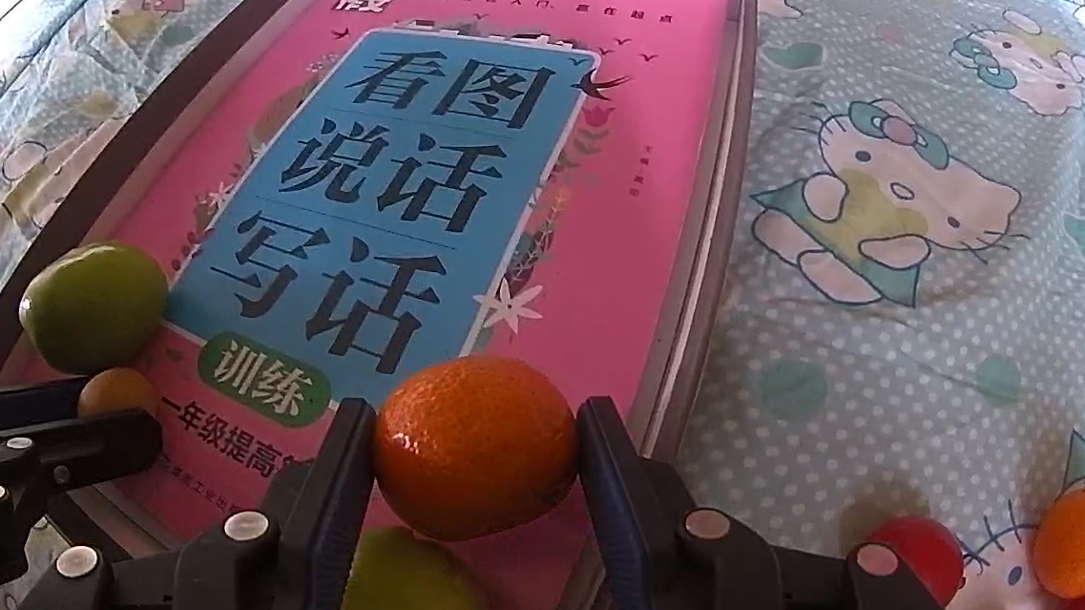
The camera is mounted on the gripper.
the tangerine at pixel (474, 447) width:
4.0cm
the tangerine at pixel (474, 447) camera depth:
10.1cm
